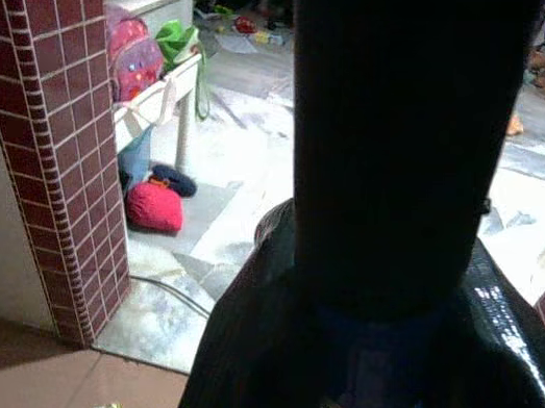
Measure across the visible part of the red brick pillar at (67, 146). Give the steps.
Actual size ≈ 17.5 cm
Edges: (4, 152), (113, 142)
Size in the image = √((113 - 4)² + (152 - 142)²) = 109 px
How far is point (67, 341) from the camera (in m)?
0.868
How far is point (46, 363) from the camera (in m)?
0.832
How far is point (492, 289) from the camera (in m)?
0.062
